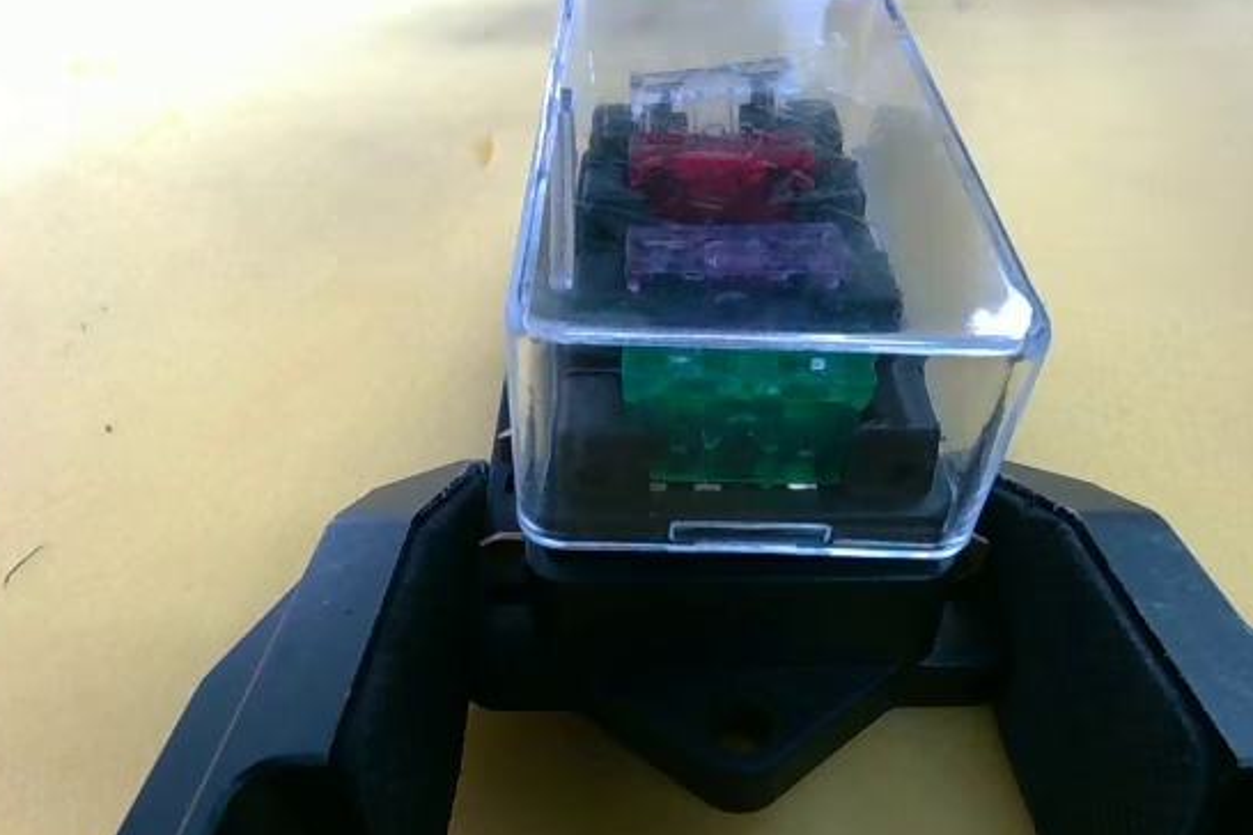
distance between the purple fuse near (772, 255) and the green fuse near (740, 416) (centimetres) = 1.5
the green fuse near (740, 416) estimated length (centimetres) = 1.7
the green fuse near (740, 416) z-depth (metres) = 0.070
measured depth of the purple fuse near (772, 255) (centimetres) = 7.5
